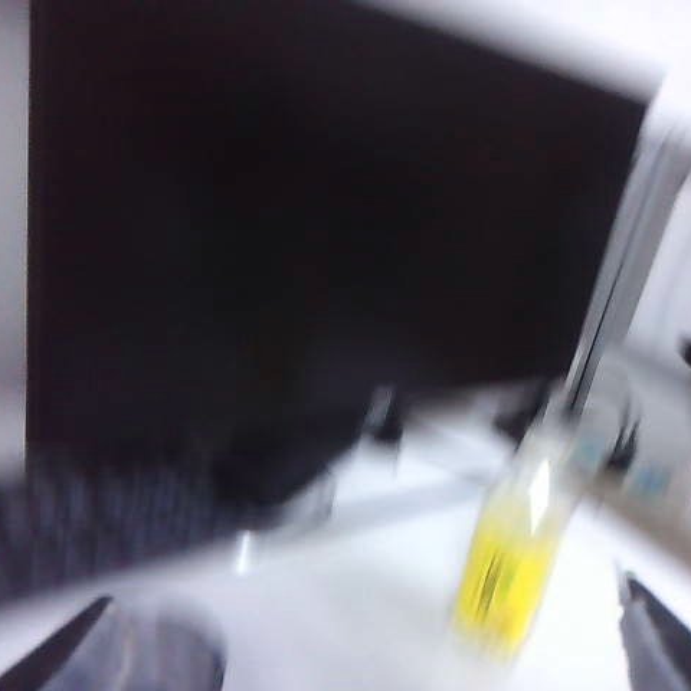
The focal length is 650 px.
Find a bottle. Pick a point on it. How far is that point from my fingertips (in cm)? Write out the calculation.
Where the fingertips would meet: pixel (368, 609), depth ≈ 9.5 cm
Bottle: pixel (527, 507), depth ≈ 42.5 cm
Forward = object depth - fingertip depth = 42.5 - 9.5 = 33.0 cm
Right of the fingertips ≈ 7.1 cm
Down from the fingertips ≈ 6.6 cm
Total distance = √(forward² + right² + down²) = √(33.0² + 7.1² + 6.6²) = 34.4 cm
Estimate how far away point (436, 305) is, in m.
0.57
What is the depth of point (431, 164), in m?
0.50
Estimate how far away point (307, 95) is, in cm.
41.6
